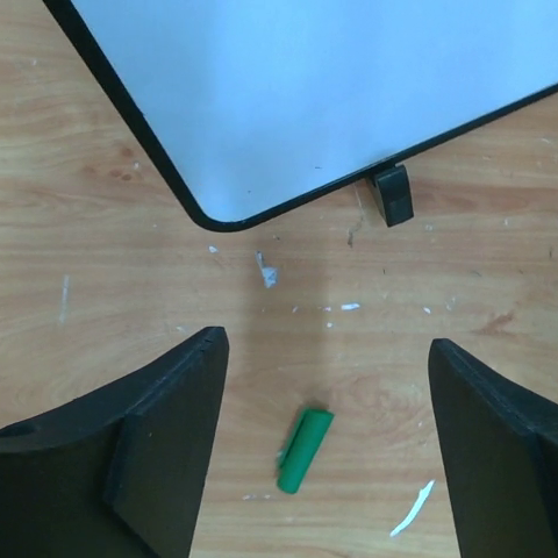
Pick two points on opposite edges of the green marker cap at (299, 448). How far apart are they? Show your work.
Physical size ≈ 4.3 cm
Edges: (280, 488), (320, 407)
Apparent size = sqrt((320 - 280)^2 + (488 - 407)^2) = 90 px
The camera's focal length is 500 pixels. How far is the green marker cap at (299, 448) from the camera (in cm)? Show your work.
Depth = focal length * physical size / apparent size = 500 * 4.3 / 90 = 23.9 cm
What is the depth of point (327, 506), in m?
0.24
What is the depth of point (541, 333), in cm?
25.2
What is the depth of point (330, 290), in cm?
24.0
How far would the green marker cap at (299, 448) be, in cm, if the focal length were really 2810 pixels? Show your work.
Depth = focal length * physical size / apparent size = 2810 * 4.3 / 90 = 134.3 cm
